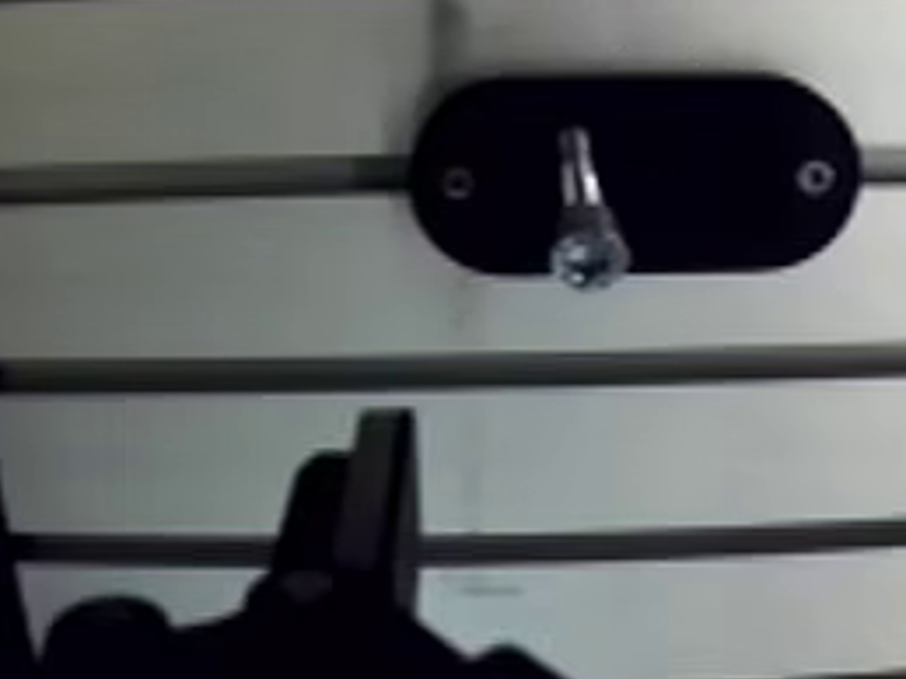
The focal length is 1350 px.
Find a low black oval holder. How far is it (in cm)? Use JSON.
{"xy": [715, 152], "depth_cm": 30.2}
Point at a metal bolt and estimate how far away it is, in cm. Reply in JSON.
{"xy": [592, 250], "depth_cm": 26.2}
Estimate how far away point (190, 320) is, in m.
0.323
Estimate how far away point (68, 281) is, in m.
0.320
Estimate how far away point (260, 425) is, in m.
0.332
